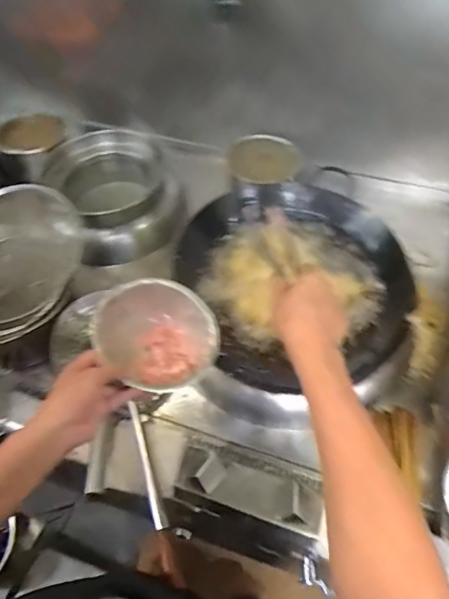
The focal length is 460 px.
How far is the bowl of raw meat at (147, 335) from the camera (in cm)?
66.3
